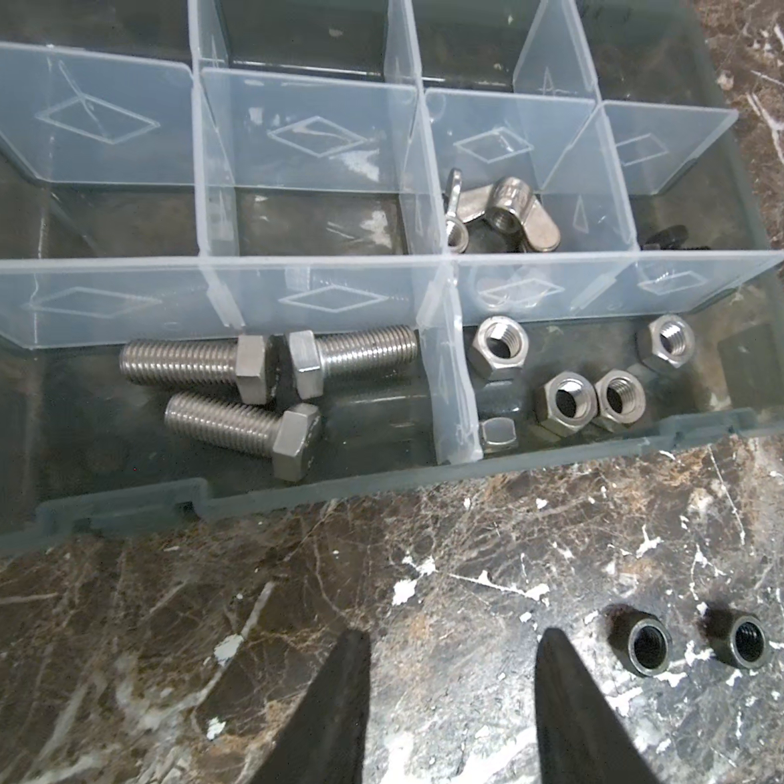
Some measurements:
Best lateral move for the gripper to clear the organizer box at pixel column 128, row 510: right.
Looking at the image, the organizer box at pixel column 128, row 510 is positioned relative to the silver hex bolts at pixel column 204, row 361 in this vertical direction: down.
Answer: to be horizontally centred in the photo, the silver hex bolts at pixel column 204, row 361 moves right.
